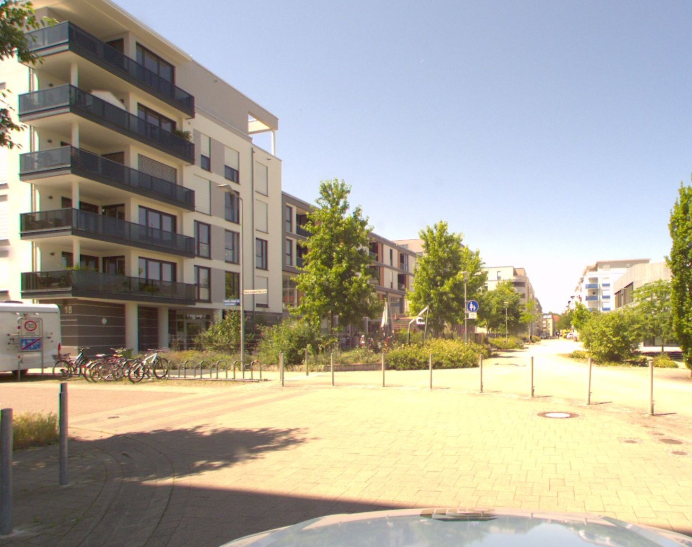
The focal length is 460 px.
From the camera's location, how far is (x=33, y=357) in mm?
19779

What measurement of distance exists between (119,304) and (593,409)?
2710 cm

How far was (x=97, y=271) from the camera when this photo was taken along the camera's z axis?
2953cm

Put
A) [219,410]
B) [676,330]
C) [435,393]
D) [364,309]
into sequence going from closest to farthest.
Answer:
[219,410] < [435,393] < [676,330] < [364,309]

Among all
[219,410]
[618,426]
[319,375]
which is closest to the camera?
[618,426]

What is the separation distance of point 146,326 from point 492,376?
940 inches

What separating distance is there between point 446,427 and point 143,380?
13.1 meters

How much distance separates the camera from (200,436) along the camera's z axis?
7765 mm

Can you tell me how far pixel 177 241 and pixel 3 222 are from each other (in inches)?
304

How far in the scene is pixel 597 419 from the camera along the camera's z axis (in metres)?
6.97

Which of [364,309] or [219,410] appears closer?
[219,410]

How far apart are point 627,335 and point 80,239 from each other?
26.5 metres

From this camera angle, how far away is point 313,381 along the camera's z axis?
1513cm

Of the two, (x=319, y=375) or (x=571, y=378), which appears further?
(x=319, y=375)

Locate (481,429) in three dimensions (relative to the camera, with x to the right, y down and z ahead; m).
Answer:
(2.13, 2.42, 6.76)

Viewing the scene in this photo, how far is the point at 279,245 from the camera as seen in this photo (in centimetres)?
3935

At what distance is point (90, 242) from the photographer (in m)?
27.0

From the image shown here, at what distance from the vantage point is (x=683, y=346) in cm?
1246

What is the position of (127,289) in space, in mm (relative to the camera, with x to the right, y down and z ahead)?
(-11331, 1054, 28369)

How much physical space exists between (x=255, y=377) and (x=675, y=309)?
13.7 metres

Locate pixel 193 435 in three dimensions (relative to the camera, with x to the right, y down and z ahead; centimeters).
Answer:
(-236, 260, 787)

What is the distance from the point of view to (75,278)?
25507 millimetres

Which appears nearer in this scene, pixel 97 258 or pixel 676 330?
pixel 676 330
